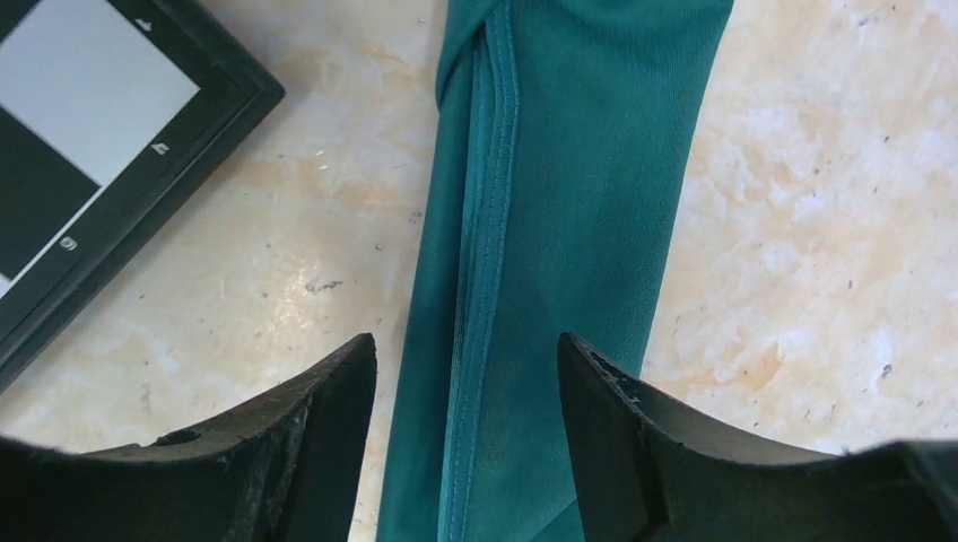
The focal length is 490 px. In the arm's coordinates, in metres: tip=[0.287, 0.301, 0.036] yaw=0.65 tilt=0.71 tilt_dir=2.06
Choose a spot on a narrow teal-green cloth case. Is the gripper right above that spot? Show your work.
Narrow teal-green cloth case: pixel (569, 84)
Spot straight below the gripper: (464, 335)
Offset right in the image ≈ 0.033 m
Offset up in the image ≈ 0.078 m
Image right, in the arm's axes = (cos(yaw), sin(yaw)) = (cos(0.65), sin(0.65)) = (0.796, 0.605)
Image up, in the arm's axes = (-sin(yaw), cos(yaw)) = (-0.605, 0.796)
Move = offset right × image right + offset up × image up = 0.033 × (0.796, 0.605) + 0.078 × (-0.605, 0.796) = (-0.021, 0.082) m
Goal = tip + move = (0.287, 0.301) + (-0.021, 0.082) = (0.266, 0.383) m
Distance to move = √((-0.021)² + 0.082²) = 0.085 m
Lined up (within 0.02 m)? 0.085 ≥ 0.02, so no
